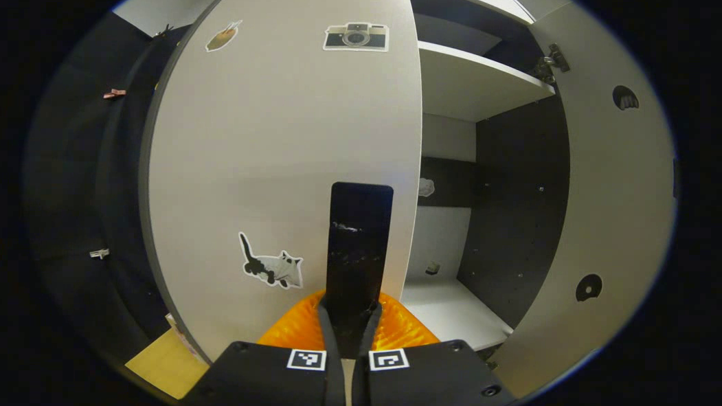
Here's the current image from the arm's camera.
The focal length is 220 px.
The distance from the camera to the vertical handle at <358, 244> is 4.4 inches.
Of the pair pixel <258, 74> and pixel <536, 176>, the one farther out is pixel <536, 176>.
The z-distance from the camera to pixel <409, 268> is 19.1 inches.
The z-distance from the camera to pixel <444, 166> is 17.7 inches.
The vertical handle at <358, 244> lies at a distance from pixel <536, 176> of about 12.6 inches.
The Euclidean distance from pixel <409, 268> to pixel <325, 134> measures 17.1 inches.
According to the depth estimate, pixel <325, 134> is 5.7 inches from the camera.
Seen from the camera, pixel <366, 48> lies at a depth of 5.4 inches.
